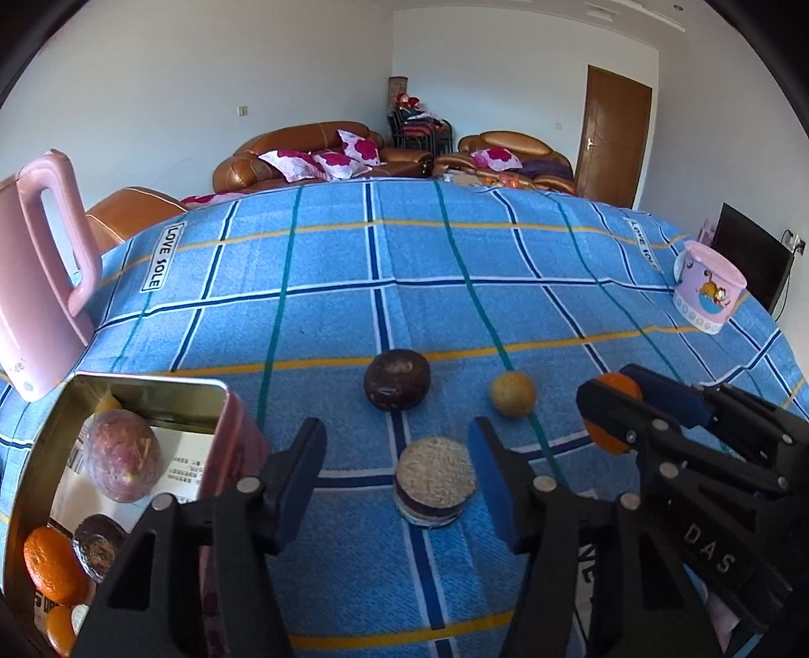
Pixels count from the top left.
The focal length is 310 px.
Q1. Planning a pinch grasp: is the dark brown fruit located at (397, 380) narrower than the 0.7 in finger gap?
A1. No

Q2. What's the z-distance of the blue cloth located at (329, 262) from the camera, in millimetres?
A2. 260 mm

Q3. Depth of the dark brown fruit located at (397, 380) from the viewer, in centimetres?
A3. 15.9 cm

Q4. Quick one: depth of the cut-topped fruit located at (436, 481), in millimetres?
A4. 111 mm

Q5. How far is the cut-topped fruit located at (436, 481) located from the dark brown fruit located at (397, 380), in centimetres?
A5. 6.2 cm

